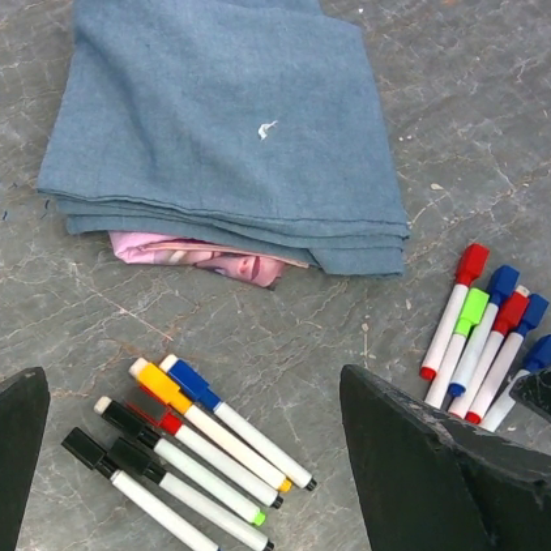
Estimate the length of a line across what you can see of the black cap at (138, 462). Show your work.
Real size: about 3.2 cm
Opposite edges: (111, 447), (162, 476)
Size in pixels = sqrt((162 - 111)^2 + (476 - 447)^2) = 59 px
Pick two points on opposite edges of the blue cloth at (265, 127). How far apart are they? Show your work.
Real size: about 22.0 cm
Opposite edges: (64, 96), (388, 146)
Size in pixels = sqrt((388 - 64)^2 + (146 - 96)^2) = 328 px
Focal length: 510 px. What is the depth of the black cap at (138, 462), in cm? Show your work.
Distance = focal length * real size / size in pixels = 510 * 3.2 / 59 = 27.7 cm
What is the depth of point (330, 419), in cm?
30.9
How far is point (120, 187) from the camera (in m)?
0.30
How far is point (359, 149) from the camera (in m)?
0.34
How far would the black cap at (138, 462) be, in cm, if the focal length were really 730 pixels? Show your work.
Distance = focal length * real size / size in pixels = 730 * 3.2 / 59 = 39.6 cm
